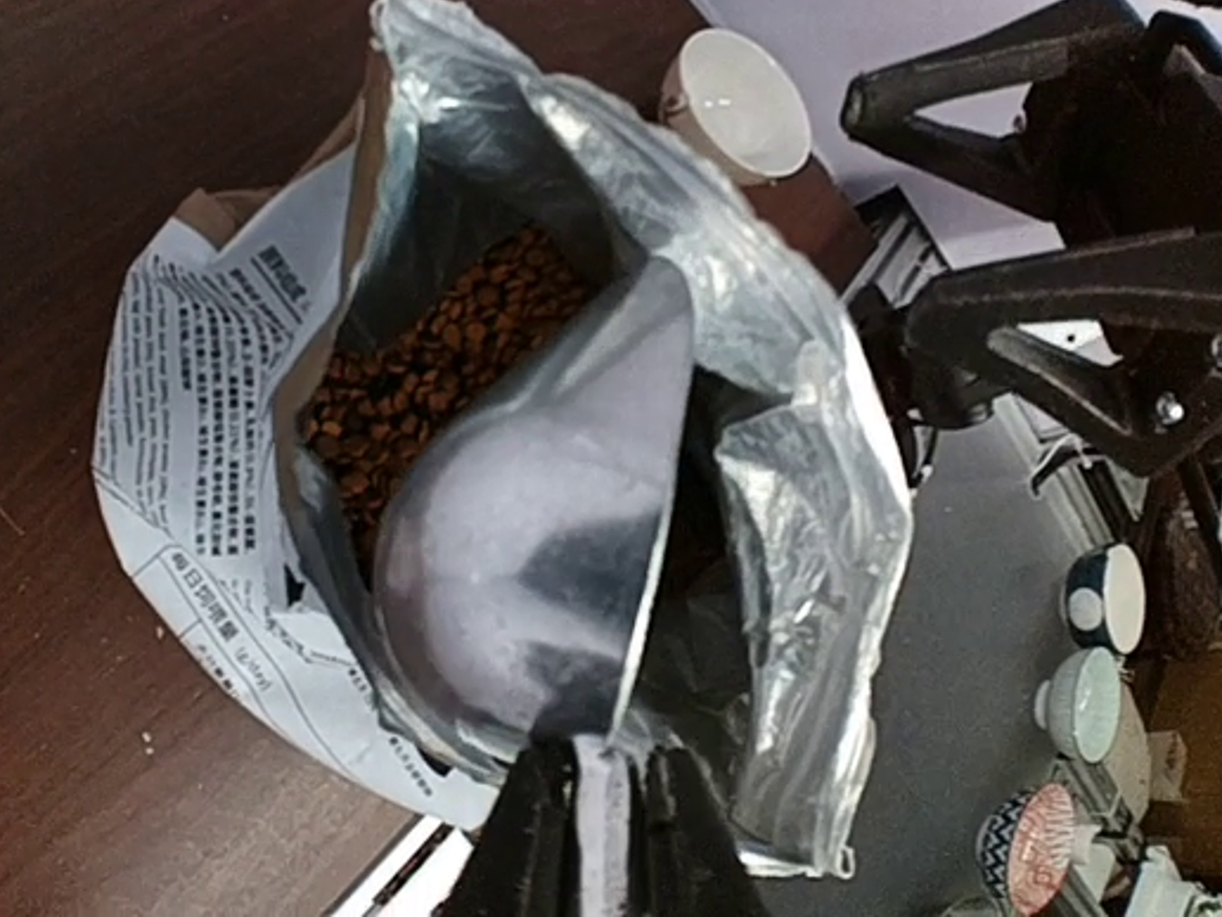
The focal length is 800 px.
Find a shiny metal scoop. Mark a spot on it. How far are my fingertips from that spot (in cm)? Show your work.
Where the fingertips would meet: pixel (605, 784), depth ~ 9.3 cm
Shiny metal scoop: pixel (519, 550), depth ~ 9.3 cm
Forward = object depth - fingertip depth = 9.3 - 9.3 = 0.0 cm
Right of the fingertips ~ -1.0 cm
Down from the fingertips ~ -3.2 cm
Straight-line distance = sqrt(forward**2 + right**2 + down**2) = sqrt(0.0**2 + (-1.0)**2 + (-3.2)**2) = 3.4 cm
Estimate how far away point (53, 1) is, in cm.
35.1
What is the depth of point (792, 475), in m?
0.170
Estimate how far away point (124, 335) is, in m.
0.203
